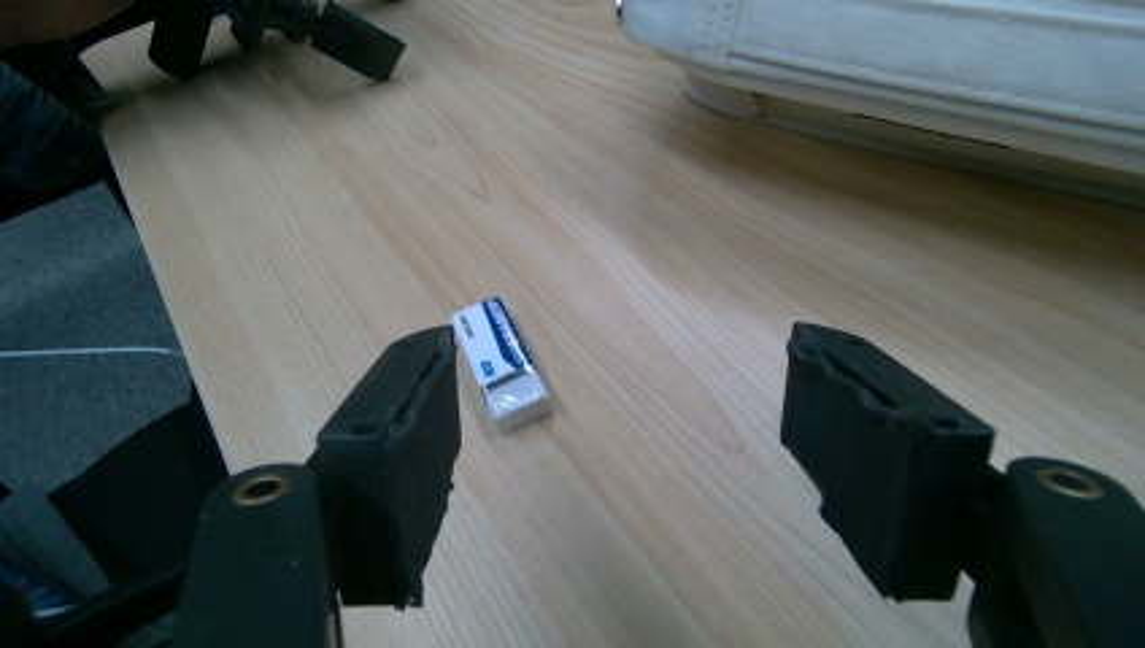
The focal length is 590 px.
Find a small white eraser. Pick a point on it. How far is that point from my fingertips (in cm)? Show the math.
Where the fingertips would meet: pixel (617, 357), depth ≈ 11.2 cm
Small white eraser: pixel (511, 384), depth ≈ 17.1 cm
Forward = object depth − fingertip depth = 17.1 − 11.2 = 5.9 cm
Right of the fingertips ≈ -2.6 cm
Down from the fingertips ≈ 1.1 cm
Distance = √(forward² + right² + down²) = √(5.9² + (-2.6)² + 1.1²) = 6.5 cm
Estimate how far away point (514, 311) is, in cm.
20.1
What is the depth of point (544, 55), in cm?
30.0
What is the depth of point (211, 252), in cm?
23.9
